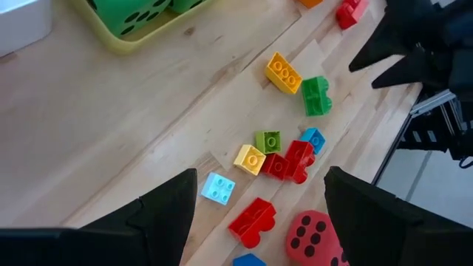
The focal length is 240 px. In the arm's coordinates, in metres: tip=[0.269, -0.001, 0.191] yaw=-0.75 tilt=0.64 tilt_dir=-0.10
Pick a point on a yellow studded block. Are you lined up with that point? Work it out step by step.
Yellow studded block: at (281, 74)
Going straight down, the gripper lands at: (159, 154)
Offset right in the image ≈ 0.171 m
Offset up in the image ≈ 0.114 m
Image right, in the arm's axes = (cos(yaw), sin(yaw)) = (cos(-0.75), sin(-0.75)) = (0.732, -0.682)
Image up, in the arm's axes = (-sin(yaw), cos(yaw)) = (0.682, 0.732)
Move = offset right * image right + offset up * image up = 0.171 * (0.732, -0.682) + 0.114 * (0.682, 0.732) = (0.203, -0.033) m
Goal = tip + move = (0.269, -0.001) + (0.203, -0.033) = (0.472, -0.034) m
Distance to move = sqrt(0.203^2 + (-0.033)^2) = 0.206 m
Lined up (within 0.02 m)? 0.206 >= 0.02, so no
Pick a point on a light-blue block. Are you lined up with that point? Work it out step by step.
Light-blue block: at (219, 185)
Going straight down, the gripper lands at: (159, 154)
Offset right in the image ≈ 0.069 m
Offset up in the image ≈ -0.041 m
Image right, in the arm's axes = (cos(yaw), sin(yaw)) = (cos(-0.75), sin(-0.75)) = (0.732, -0.682)
Image up, in the arm's axes = (-sin(yaw), cos(yaw)) = (0.682, 0.732)
Move = offset right * image right + offset up * image up = 0.069 * (0.732, -0.682) + (-0.041) * (0.682, 0.732) = (0.023, -0.077) m
Goal = tip + move = (0.269, -0.001) + (0.023, -0.077) = (0.292, -0.078) m
Distance to move = sqrt(0.023^2 + (-0.077)^2) = 0.080 m
Lined up (within 0.02 m)? 0.080 >= 0.02, so no
